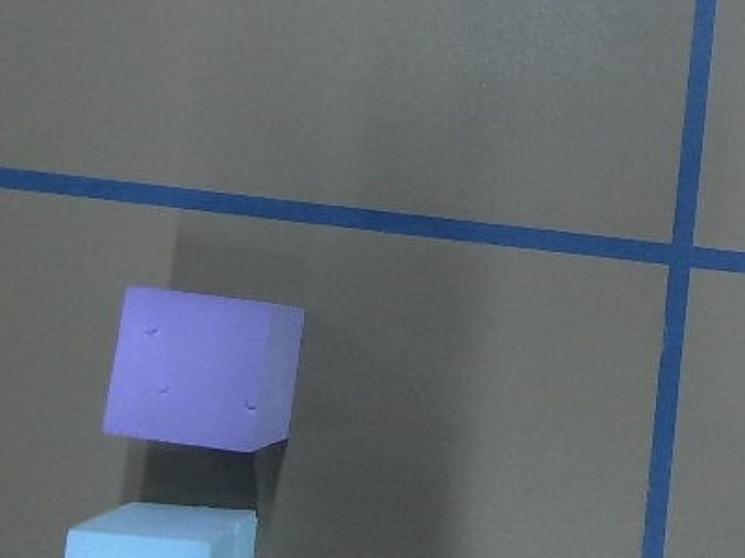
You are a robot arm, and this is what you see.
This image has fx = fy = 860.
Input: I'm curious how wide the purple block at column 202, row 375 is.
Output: 3.0 inches
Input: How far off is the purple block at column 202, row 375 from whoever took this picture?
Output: 13.6 inches
